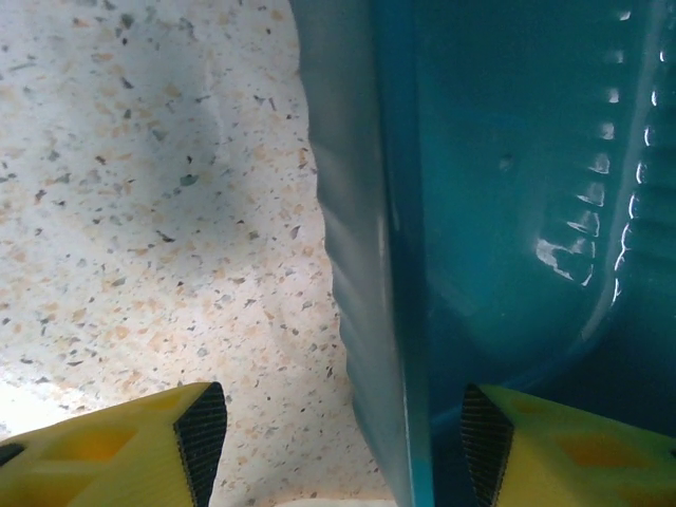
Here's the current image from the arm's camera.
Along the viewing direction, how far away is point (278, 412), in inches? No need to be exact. 6 in
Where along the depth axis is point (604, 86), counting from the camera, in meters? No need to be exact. 0.14 m
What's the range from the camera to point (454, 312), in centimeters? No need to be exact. 15 cm
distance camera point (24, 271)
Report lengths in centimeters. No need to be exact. 10 cm
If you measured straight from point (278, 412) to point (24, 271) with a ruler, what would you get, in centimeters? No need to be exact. 9 cm
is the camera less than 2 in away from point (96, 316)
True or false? false
